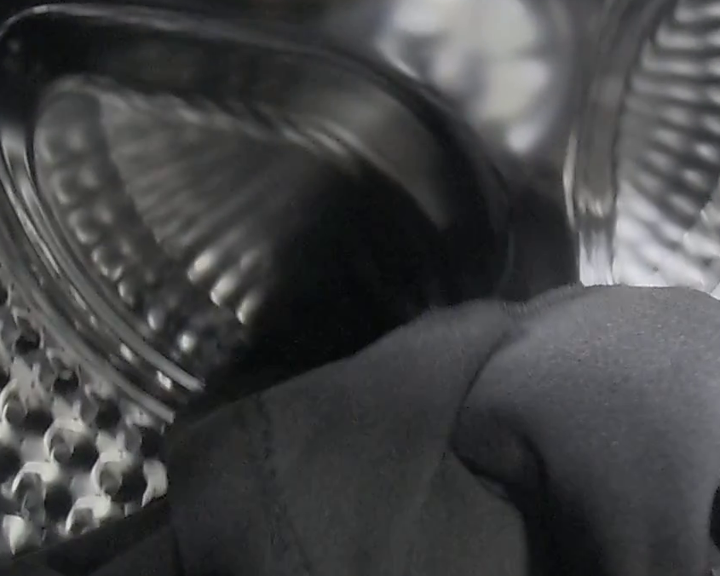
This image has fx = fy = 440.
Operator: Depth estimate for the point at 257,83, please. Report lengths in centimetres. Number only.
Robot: 17.8
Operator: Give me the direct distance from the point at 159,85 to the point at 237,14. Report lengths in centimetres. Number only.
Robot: 5.1
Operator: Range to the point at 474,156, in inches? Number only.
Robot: 7.0
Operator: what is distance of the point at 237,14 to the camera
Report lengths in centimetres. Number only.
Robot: 16.5
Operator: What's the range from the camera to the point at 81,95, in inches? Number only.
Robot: 7.7
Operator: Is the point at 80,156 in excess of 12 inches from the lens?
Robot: nope
